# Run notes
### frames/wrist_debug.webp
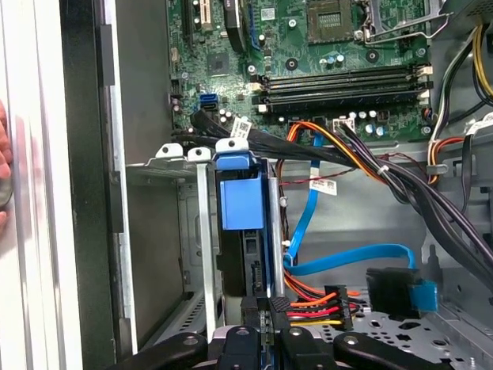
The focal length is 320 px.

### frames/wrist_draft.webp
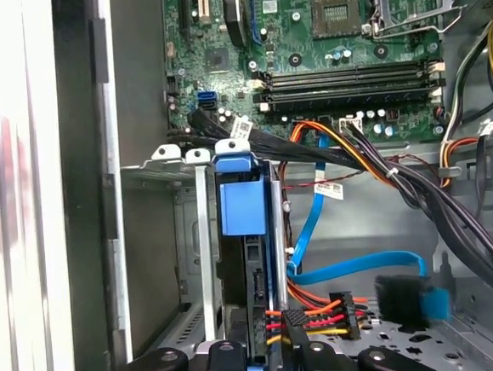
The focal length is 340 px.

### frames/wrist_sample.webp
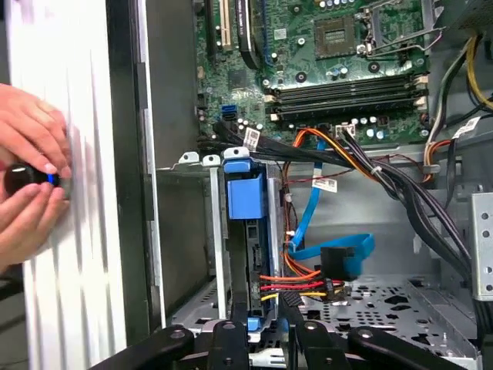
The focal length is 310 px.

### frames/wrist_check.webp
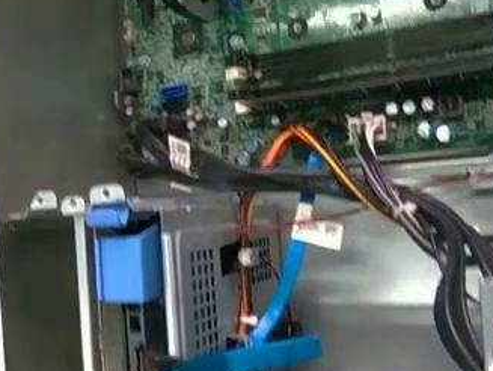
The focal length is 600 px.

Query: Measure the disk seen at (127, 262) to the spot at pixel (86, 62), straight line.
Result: The straight-line distance between the disk seen at (127, 262) and the spot at pixel (86, 62) is 16.8 centimeters.
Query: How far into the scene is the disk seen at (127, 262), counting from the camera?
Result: The picture puts the disk seen at (127, 262) at a depth of 24.1 centimeters.
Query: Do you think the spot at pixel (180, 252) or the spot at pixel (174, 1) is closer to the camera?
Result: Between the spot at pixel (180, 252) and the spot at pixel (174, 1), the lens is nearest to the spot at pixel (180, 252).
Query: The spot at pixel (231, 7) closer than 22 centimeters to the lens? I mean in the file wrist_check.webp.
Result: No.
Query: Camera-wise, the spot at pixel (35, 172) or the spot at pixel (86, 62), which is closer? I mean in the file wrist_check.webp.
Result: The nearer to the camera, of the spot at pixel (35, 172) and the spot at pixel (86, 62), is the spot at pixel (35, 172).
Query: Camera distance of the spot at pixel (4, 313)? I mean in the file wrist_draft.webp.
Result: Looking through the camera, the spot at pixel (4, 313) is about 35.2 centimeters away.
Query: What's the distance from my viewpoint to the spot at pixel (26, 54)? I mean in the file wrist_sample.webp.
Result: Looking through the camera, the spot at pixel (26, 54) is about 43.9 centimeters away.
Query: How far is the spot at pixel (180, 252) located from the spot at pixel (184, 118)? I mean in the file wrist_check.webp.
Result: The spot at pixel (184, 118) lies at a distance from the spot at pixel (180, 252) of about 14.7 centimeters.
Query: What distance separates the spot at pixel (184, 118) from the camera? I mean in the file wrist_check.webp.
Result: The depth of the spot at pixel (184, 118) is 38.3 centimeters.
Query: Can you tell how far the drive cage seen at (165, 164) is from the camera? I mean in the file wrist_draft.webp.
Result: Measured from the camera, the drive cage seen at (165, 164) is 18.2 centimeters away.
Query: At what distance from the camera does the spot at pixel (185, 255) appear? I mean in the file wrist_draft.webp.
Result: The z-distance from the camera to the spot at pixel (185, 255) is 32.5 centimeters.
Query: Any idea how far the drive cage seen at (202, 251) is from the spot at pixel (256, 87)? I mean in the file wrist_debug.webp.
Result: The drive cage seen at (202, 251) and the spot at pixel (256, 87) sit about 17.6 centimeters from each other.
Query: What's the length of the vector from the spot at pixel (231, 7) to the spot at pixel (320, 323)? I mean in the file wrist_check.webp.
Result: Straight-line distance, the spot at pixel (231, 7) to the spot at pixel (320, 323): 19.9 centimeters.
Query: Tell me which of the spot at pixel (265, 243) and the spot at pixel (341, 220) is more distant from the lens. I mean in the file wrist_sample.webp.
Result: Of the spot at pixel (265, 243) and the spot at pixel (341, 220), the one farther from the camera is the spot at pixel (341, 220).
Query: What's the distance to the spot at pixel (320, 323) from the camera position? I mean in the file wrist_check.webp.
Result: The spot at pixel (320, 323) sits 37.3 centimeters from the camera.
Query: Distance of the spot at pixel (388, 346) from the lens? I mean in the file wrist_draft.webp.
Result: The spot at pixel (388, 346) is at a depth of 23.5 centimeters.
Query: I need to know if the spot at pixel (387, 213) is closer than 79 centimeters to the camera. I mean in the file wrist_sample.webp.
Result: Yes.
